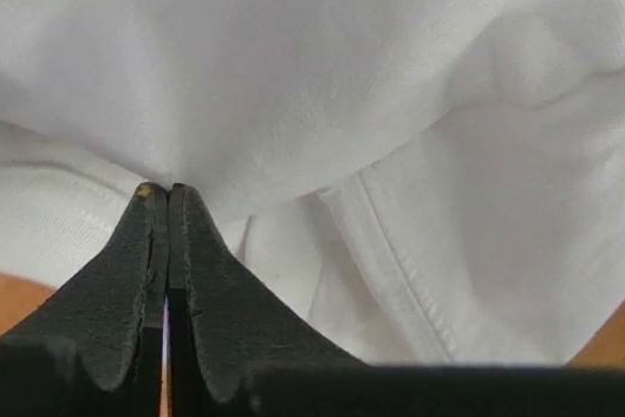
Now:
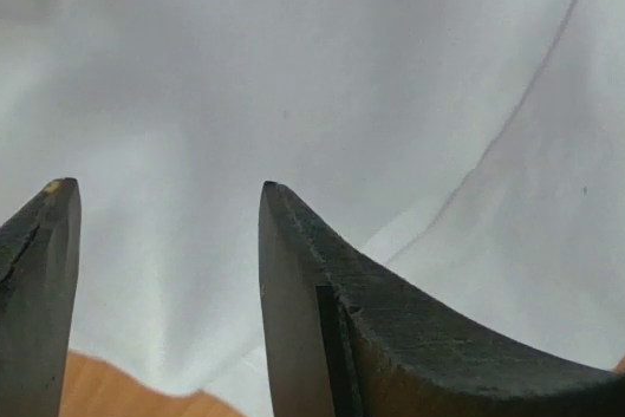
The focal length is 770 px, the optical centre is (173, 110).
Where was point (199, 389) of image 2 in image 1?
hidden
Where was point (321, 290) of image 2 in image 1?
on the gripper
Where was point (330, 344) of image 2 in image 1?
on the gripper
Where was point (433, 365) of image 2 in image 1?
on the gripper
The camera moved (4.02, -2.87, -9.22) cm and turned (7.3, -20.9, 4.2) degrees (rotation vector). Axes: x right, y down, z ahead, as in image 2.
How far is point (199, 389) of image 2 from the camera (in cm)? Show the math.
Same point in image 1: hidden, so can't triangulate
Depth by eye ≈ 27.9 cm
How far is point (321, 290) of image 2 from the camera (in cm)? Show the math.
Same point in image 1: it moves with the camera, so can't triangulate
Depth by eye ≈ 9.2 cm
